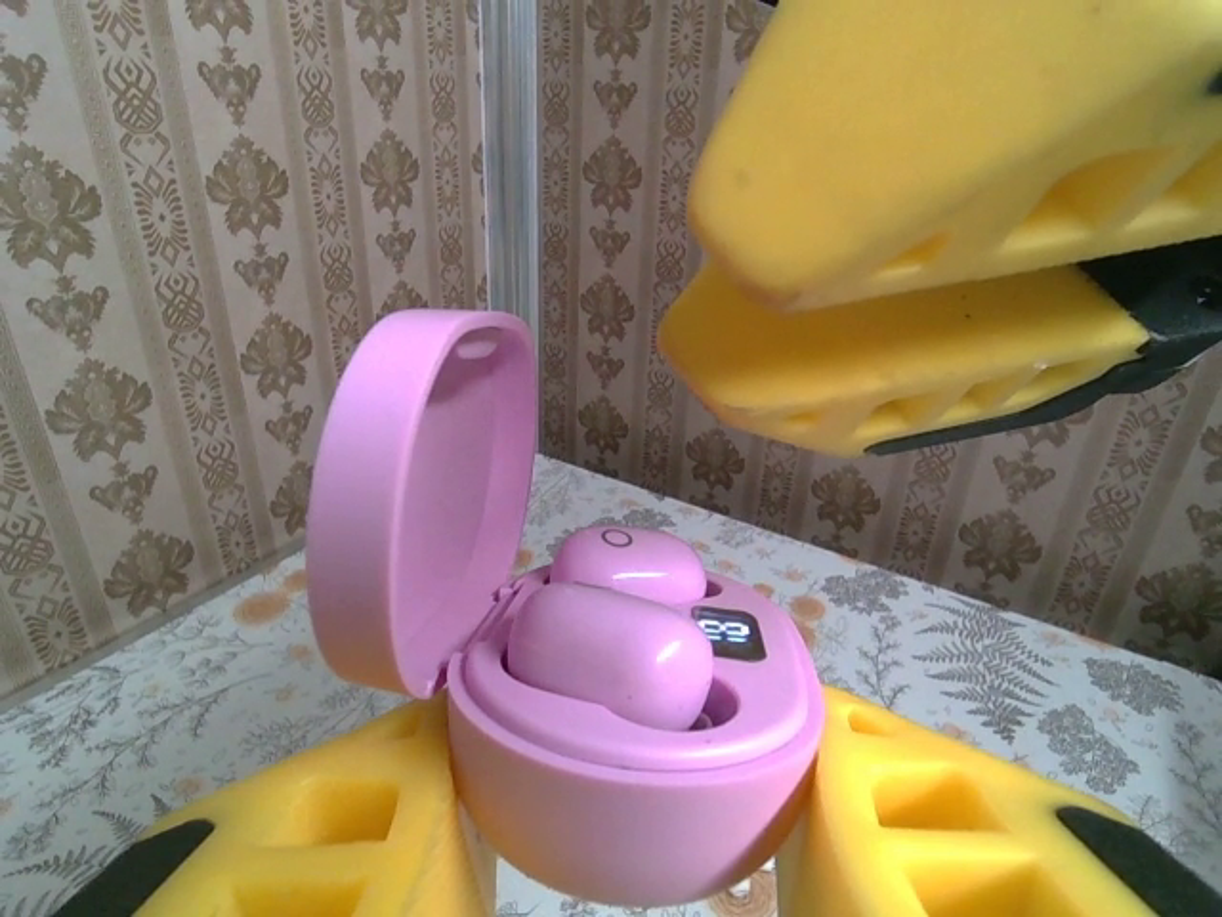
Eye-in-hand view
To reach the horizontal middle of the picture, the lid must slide right.
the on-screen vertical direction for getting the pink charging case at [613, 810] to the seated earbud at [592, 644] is up
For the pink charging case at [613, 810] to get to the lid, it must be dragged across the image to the left.
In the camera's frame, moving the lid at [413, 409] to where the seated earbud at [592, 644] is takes 0.014 metres to the right, 0.021 metres down and 0.009 metres forward.
